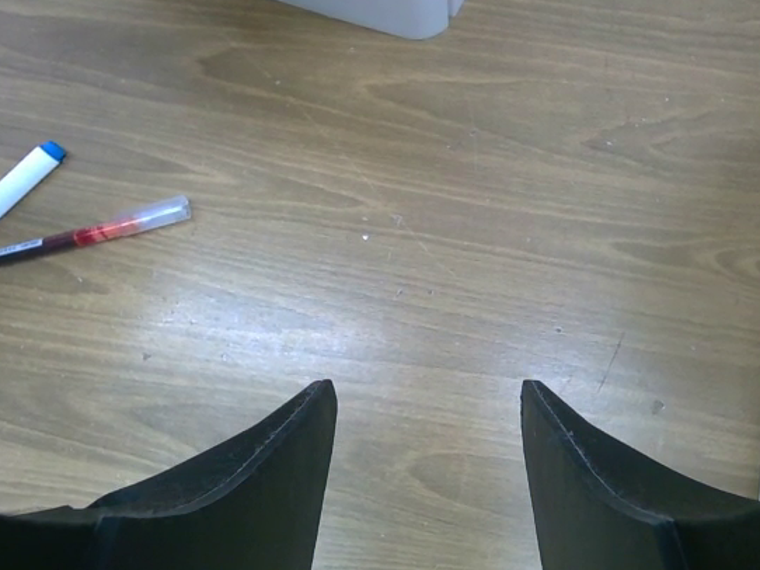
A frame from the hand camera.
Query: Tell me which way, left or right, the TCP should go for the blue-tipped white pen.
Result: The answer is left.
Query: How far should the end effector advance along its axis to be level with the blue-tipped white pen? Use centimeters.
Result: 20.1 cm in the pointing direction.
